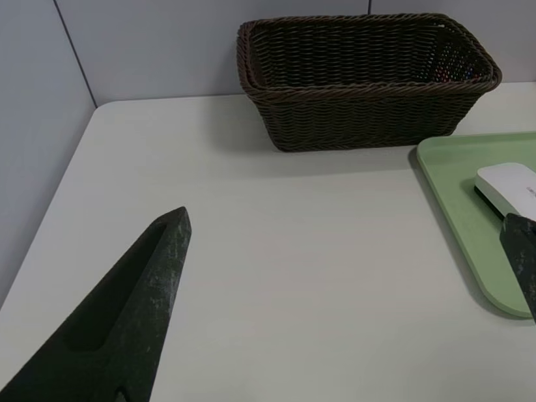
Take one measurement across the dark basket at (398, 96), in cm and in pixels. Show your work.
Physical size: about 28.8 cm
Opposite edges: (242, 86), (501, 75)
Size in pixels = sqrt((501 - 242)^2 + (86 - 75)^2) = 259 px
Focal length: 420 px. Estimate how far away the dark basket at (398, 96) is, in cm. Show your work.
Depth = focal length * physical size / size in pixels = 420 * 28.8 / 259 = 46.7 cm
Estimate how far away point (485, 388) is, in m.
0.318
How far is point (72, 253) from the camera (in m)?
0.411
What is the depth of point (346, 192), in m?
0.479
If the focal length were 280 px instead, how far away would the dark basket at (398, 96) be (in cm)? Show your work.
Depth = focal length * physical size / size in pixels = 280 * 28.8 / 259 = 31.1 cm
